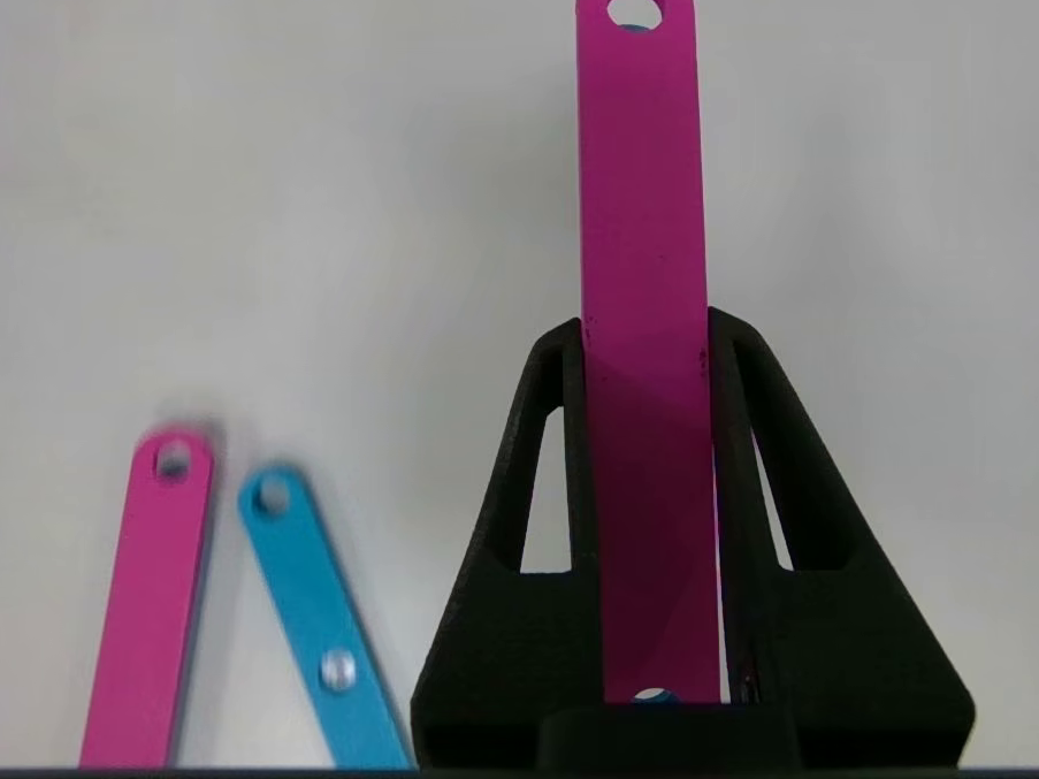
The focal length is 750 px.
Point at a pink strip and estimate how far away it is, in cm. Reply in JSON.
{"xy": [643, 276], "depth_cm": 12.2}
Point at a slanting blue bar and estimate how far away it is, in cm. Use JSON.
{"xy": [275, 501], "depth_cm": 21.2}
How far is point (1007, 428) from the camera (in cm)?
25.4
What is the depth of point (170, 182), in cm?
21.9
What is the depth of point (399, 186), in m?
0.23
